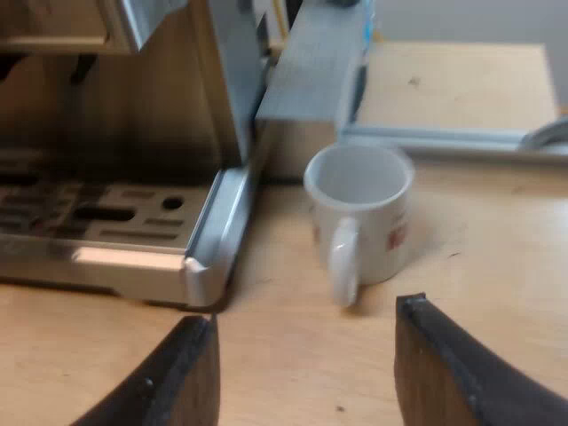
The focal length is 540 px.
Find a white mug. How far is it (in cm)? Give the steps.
Position in the image: (358, 185)
Opposite edges: (349, 304), (361, 145)
Span in the image = sqrt((361 - 349)^2 + (304 - 145)^2) = 159 px
Physical span ≈ 12.5 cm
Depth = focal length * physical span / span in the image = 540 * 12.5 / 159 = 42.5 cm
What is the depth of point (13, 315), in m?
0.46
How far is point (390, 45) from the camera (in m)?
0.73
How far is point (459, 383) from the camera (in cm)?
8.4
